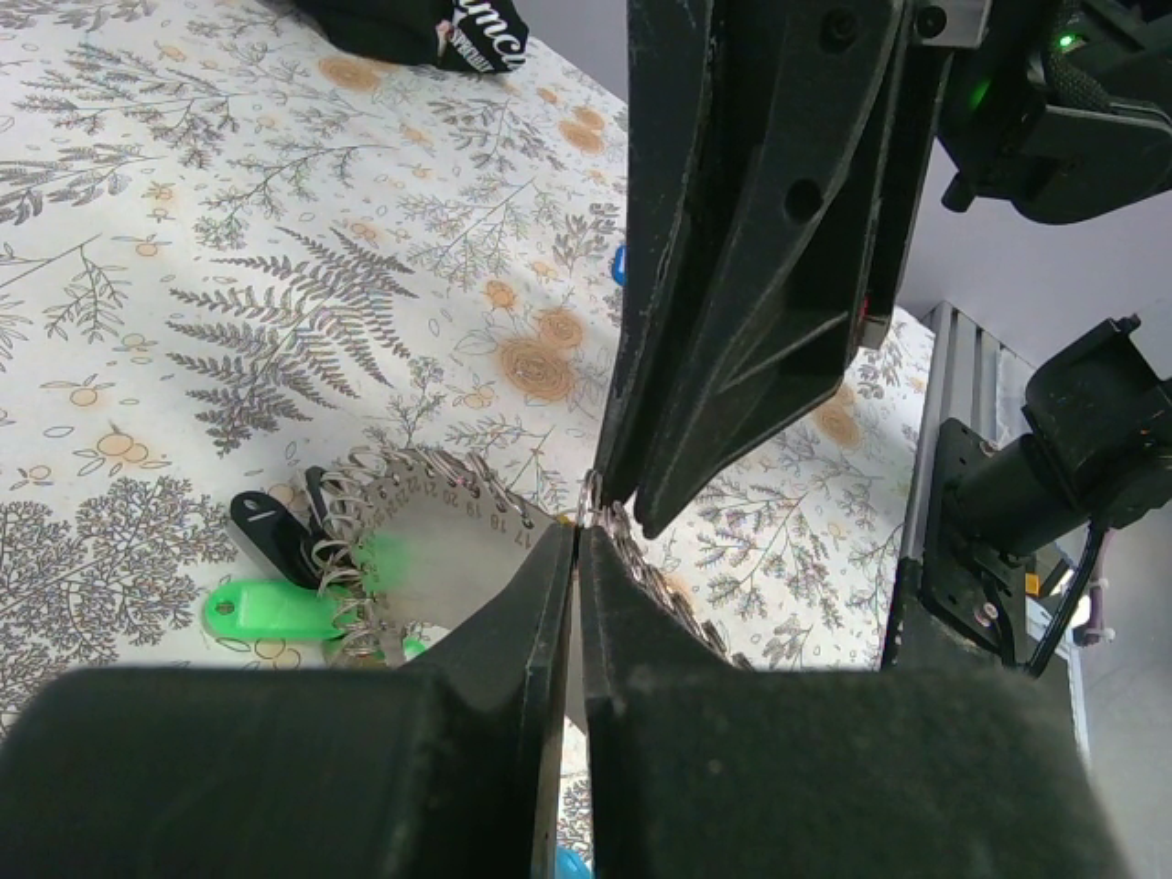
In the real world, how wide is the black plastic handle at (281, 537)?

1.6 cm

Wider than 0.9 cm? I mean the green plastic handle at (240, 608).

yes

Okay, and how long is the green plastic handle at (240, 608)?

4.1 cm

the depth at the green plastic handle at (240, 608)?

23.7 cm

